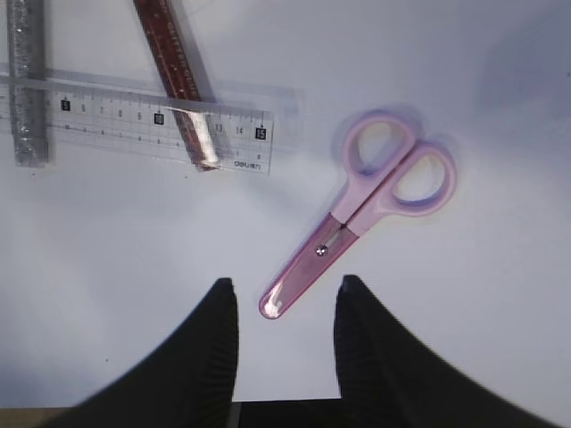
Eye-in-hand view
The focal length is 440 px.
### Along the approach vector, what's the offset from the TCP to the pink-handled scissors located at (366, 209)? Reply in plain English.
82 millimeters or so.

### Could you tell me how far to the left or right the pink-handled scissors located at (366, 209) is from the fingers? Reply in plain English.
From here, 40 millimeters to the right.

